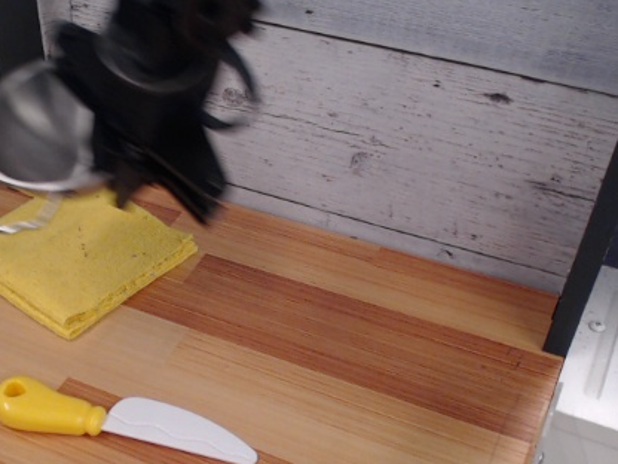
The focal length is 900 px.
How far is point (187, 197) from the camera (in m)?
0.40
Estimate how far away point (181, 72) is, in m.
0.34
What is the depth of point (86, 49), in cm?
39.3
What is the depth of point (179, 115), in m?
0.39
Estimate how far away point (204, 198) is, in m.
0.40
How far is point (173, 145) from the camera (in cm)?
38.5
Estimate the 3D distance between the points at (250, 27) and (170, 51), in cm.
3.3
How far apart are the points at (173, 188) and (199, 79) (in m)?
0.05
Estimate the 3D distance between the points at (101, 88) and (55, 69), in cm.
4.6
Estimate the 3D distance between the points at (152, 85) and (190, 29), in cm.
3.6
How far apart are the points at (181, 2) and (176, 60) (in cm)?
5.1
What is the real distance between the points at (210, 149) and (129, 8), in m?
0.08
